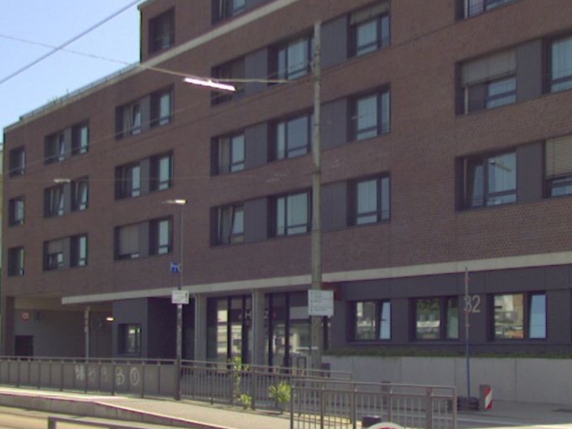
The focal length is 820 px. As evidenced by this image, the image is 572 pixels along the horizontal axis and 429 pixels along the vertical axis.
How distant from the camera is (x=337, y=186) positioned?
96.7ft

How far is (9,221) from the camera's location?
1939 inches

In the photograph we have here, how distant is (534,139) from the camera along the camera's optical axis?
78.2 feet

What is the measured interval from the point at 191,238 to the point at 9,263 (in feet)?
60.5

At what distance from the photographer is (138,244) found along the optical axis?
3864 cm

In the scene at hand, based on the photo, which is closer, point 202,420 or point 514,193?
point 202,420

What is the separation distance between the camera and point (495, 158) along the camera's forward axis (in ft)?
83.0

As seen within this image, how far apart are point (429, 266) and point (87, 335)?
2567cm

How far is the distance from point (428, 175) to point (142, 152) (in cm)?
1687

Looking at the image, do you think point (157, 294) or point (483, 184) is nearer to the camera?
point (483, 184)

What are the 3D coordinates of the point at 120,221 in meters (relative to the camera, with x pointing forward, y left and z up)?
(39.84, 8.06, -0.31)

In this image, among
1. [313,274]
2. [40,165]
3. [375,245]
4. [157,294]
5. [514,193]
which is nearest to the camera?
[514,193]

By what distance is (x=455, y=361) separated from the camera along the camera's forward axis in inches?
925

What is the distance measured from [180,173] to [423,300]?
14317mm

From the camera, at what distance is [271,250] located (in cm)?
3135

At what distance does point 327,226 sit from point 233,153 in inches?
280

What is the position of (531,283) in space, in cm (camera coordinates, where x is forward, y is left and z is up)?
(2339, -699, -191)

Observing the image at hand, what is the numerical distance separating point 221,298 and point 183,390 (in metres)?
17.0

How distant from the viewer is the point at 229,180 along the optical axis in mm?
33880

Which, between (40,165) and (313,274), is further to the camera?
(40,165)

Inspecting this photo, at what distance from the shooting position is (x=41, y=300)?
48.2 m

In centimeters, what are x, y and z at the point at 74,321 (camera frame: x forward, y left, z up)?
(5177, 1353, -665)

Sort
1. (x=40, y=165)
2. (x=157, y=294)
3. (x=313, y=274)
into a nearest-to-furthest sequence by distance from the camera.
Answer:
(x=313, y=274) → (x=157, y=294) → (x=40, y=165)
